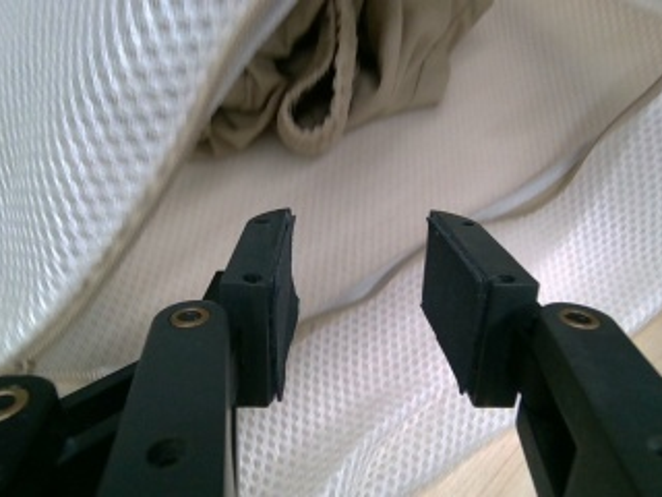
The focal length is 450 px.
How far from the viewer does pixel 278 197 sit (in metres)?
0.211

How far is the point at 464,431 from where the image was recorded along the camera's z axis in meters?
0.175

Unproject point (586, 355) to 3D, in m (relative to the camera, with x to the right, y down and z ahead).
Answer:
(0.037, 0.015, 0.065)

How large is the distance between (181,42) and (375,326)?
126mm

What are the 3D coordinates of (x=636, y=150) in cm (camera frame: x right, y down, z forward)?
(13.7, -4.4, 19.9)

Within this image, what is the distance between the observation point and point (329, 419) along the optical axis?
0.170 meters

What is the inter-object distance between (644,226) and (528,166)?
59 millimetres

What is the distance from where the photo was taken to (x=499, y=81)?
0.256m

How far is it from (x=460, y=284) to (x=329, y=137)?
0.139 meters

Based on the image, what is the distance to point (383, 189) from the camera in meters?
0.219

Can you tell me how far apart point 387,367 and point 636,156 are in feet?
0.478

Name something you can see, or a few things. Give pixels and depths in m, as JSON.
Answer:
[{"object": "beige garment", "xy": [338, 71], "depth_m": 0.198}]

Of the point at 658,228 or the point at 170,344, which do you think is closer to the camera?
the point at 170,344

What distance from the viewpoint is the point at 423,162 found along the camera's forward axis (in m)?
0.228

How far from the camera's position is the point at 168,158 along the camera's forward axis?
114 mm

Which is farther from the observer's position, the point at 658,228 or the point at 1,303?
the point at 658,228

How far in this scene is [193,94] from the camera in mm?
110

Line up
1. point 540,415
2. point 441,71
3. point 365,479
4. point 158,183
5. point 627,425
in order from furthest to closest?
point 441,71 > point 365,479 > point 158,183 > point 540,415 > point 627,425
